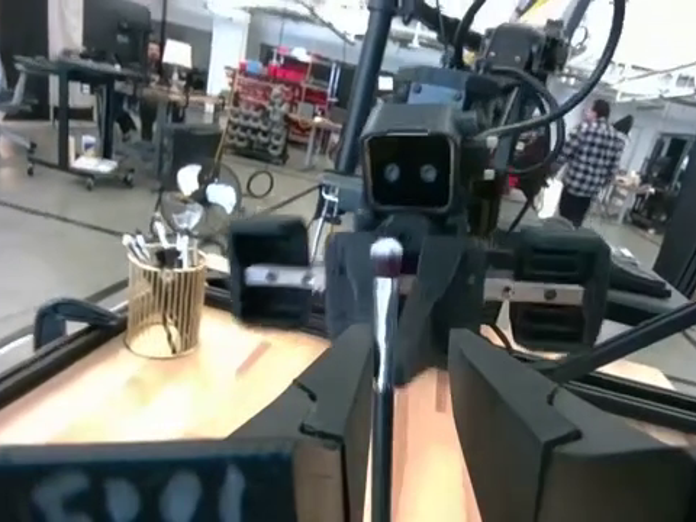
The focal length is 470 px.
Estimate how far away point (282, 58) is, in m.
4.539
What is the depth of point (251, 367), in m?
0.514
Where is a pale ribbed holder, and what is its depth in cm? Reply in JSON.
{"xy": [164, 289], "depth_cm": 48.4}
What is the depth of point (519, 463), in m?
0.068
